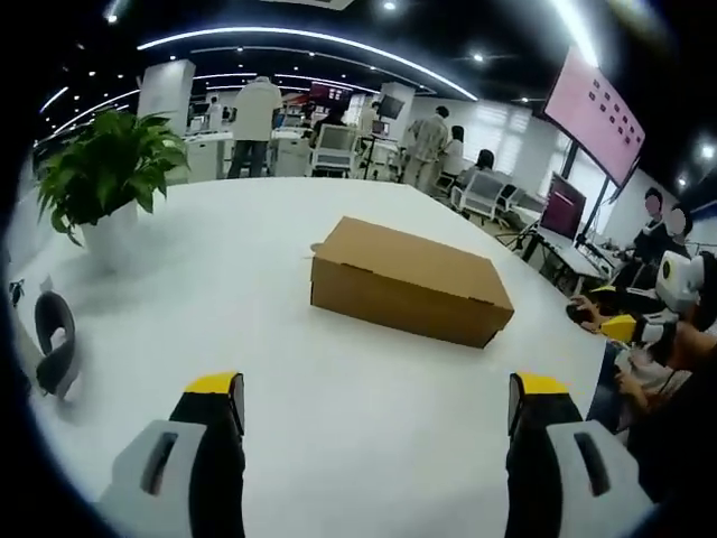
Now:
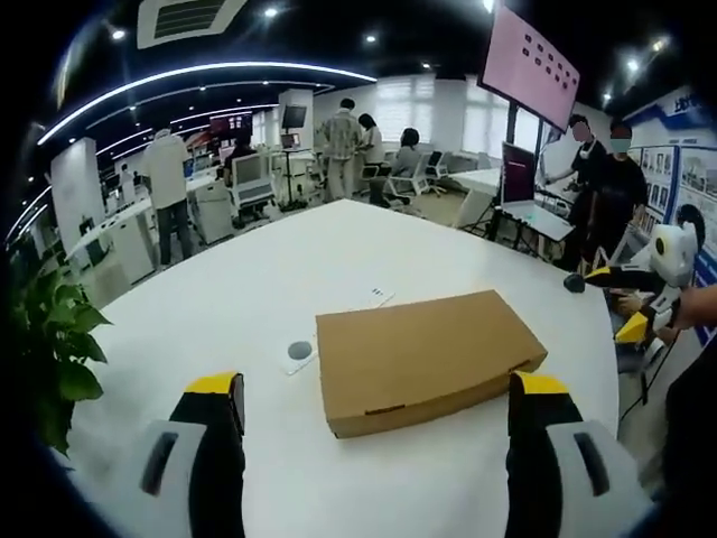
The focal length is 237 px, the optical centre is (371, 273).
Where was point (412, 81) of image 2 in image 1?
[509, 111]
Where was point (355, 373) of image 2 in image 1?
[350, 245]
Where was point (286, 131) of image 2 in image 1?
[379, 118]
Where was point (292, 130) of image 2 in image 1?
[385, 119]
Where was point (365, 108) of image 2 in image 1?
[459, 122]
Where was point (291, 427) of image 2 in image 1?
[283, 285]
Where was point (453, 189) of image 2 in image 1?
[516, 227]
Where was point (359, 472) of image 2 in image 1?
[312, 332]
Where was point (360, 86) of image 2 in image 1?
[460, 101]
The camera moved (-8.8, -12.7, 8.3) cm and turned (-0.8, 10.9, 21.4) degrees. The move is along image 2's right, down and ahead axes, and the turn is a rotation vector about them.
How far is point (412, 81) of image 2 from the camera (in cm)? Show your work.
Same point in image 1: (509, 111)
Lens distortion: too large to triangulate
Depth ≈ 373.9 cm
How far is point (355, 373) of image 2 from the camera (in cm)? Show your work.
Same point in image 1: (350, 245)
Lens distortion: too large to triangulate
Depth ≈ 24.1 cm
